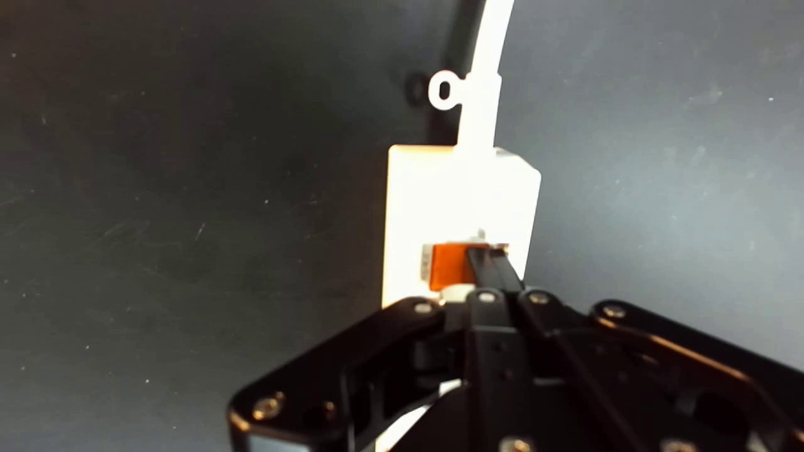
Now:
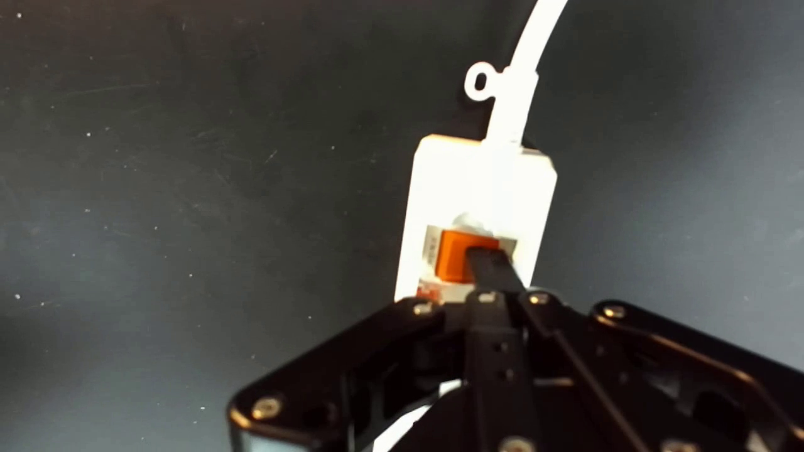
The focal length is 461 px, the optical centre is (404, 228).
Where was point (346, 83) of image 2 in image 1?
[261, 132]
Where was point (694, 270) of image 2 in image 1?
[630, 209]
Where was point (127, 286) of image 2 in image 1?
[72, 420]
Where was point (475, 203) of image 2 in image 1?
[440, 219]
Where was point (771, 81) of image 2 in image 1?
[653, 28]
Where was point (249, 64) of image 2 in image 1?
[141, 141]
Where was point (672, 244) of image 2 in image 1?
[608, 192]
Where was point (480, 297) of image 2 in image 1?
on the gripper
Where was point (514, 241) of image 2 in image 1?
moved
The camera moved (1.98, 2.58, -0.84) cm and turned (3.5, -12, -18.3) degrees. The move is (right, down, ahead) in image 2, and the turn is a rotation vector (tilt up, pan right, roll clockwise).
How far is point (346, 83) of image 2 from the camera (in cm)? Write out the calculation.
Same point in image 1: (261, 132)
Lens distortion: small
Corrected for the turn = (261, 132) rotated by (-3.5, 12, 18.3) degrees = (392, 140)
Disparity in y = 140 - 83 = 57 px
Pixels from centre = 140 - 228 = -88 px
Depth = (focal length * move down - pixels from centre * move ahead) / disparity = (461 * 2.58 - (-88) * (-0.84)) / 57 = (1189.38 - 73.92) / 57 = 1115.46 / 57 = 19.6 cm
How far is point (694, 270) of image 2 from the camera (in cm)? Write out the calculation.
Same point in image 1: (630, 209)
Lens distortion: small
Corrected for the turn = (630, 209) rotated by (-3.5, 12, 18.3) degrees = (754, 335)
Disparity in y = 335 - 270 = 65 px
Pixels from centre = 335 - 228 = 107 px
Depth = (focal length * move down - pixels from centre * move ahead) / disparity = (461 * 2.58 - 107 * (-0.84)) / 65 = (1189.38 - (-89.88)) / 65 = 1279.26 / 65 = 19.7 cm
